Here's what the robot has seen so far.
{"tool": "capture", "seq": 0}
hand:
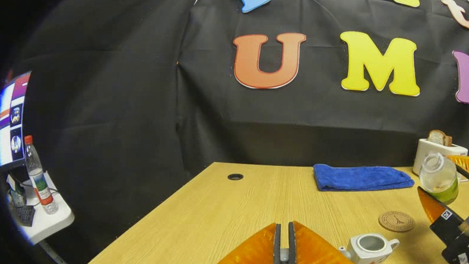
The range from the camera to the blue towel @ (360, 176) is 0.47 m.
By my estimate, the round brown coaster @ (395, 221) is 0.24 m from the camera.
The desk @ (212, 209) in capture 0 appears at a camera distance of 0.40 m.
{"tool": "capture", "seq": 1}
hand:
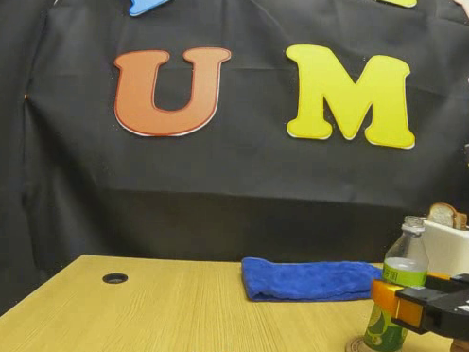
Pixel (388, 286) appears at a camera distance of 0.28 m.
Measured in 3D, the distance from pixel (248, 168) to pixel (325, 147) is 0.19 m.
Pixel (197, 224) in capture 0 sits 0.33 m from the camera.
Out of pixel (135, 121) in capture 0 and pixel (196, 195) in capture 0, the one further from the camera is pixel (135, 121) in capture 0.
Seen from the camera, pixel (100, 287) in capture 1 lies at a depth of 0.48 m.
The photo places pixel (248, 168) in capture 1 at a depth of 0.70 m.
